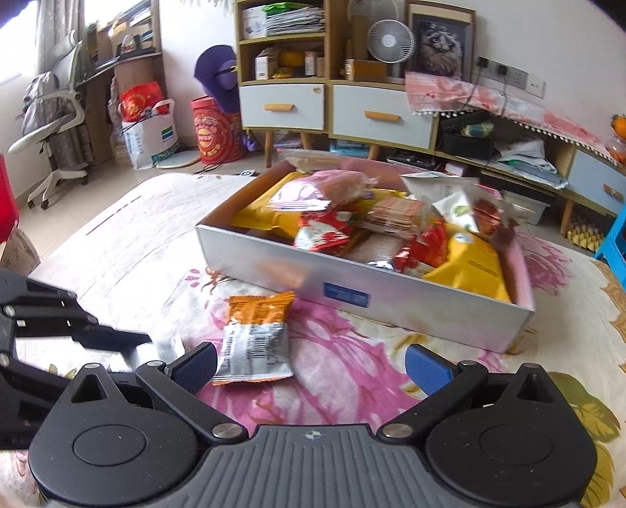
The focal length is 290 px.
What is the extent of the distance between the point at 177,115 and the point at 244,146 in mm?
615

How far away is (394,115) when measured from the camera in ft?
2.846

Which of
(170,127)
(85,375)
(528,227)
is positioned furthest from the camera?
(170,127)

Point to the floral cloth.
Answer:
(352, 351)

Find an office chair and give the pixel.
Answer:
[51, 117]

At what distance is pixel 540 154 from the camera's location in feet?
2.474

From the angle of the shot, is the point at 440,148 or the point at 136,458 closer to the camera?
the point at 136,458

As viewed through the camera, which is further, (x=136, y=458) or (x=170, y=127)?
(x=170, y=127)

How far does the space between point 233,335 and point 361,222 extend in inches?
5.01

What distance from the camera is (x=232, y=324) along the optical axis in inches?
7.57

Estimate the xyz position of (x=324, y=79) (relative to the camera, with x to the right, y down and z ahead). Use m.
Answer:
(0.038, -0.706, 0.873)

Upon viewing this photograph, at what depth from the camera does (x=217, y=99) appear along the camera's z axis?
3.510ft

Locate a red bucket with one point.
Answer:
(215, 129)

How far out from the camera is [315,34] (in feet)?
2.483

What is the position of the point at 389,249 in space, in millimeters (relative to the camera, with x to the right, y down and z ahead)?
(55, -20, 210)

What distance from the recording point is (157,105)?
120.4 centimetres

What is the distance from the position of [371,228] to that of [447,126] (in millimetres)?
859

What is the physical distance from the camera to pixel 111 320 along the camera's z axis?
0.206 metres

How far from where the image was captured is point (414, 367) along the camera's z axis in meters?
0.118

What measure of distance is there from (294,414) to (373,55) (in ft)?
3.830
